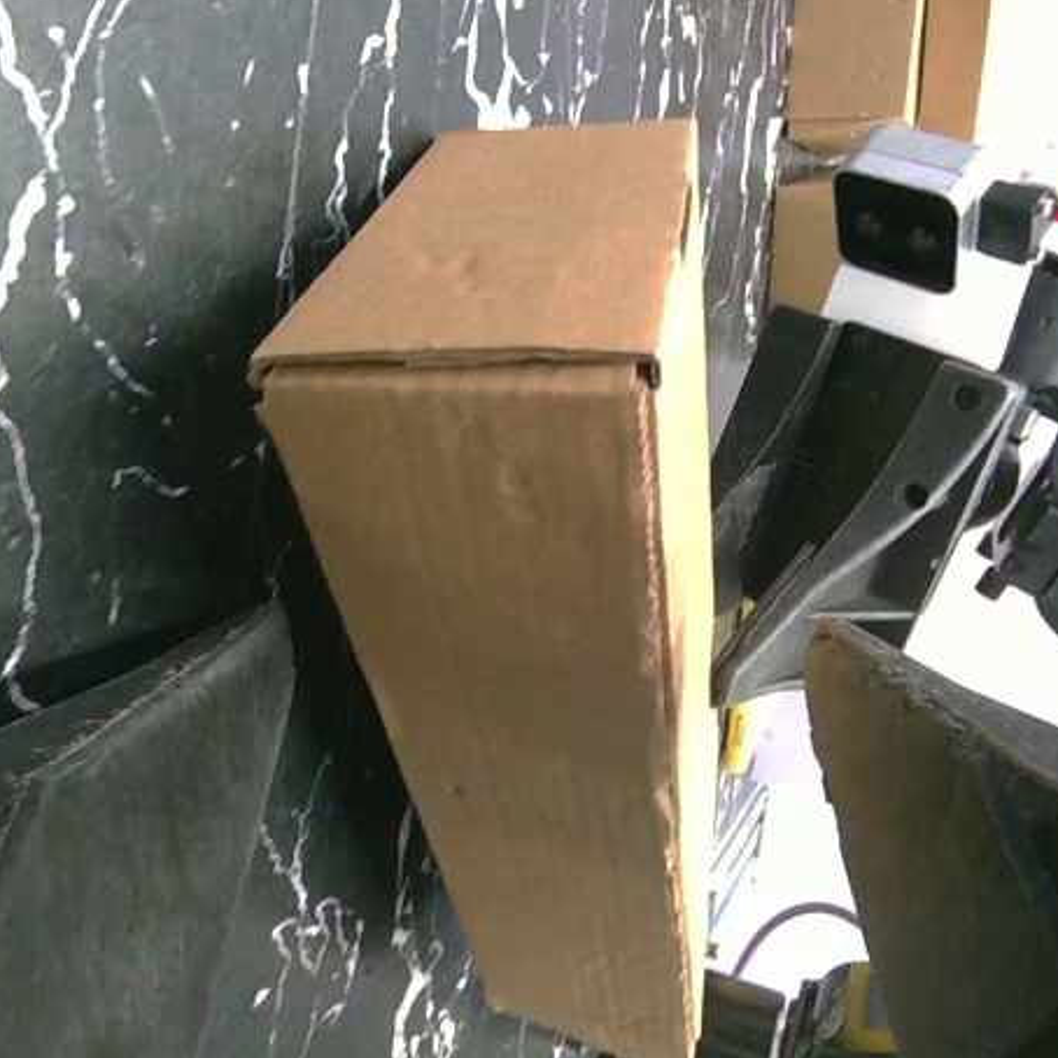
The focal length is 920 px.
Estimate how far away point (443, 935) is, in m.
0.236
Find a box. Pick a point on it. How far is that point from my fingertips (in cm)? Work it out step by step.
Where the fingertips would meet: pixel (543, 626), depth ≈ 14.9 cm
Box: pixel (485, 381), depth ≈ 10.3 cm
Forward = object depth − fingertip depth = 10.3 − 14.9 = -4.6 cm
Right of the fingertips ≈ -0.6 cm
Down from the fingertips ≈ -3.3 cm
Total distance = √(forward² + right² + down²) = √((-4.6)² + (-0.6)² + (-3.3)²) = 5.7 cm
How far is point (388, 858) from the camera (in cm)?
20.3
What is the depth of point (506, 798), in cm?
15.4
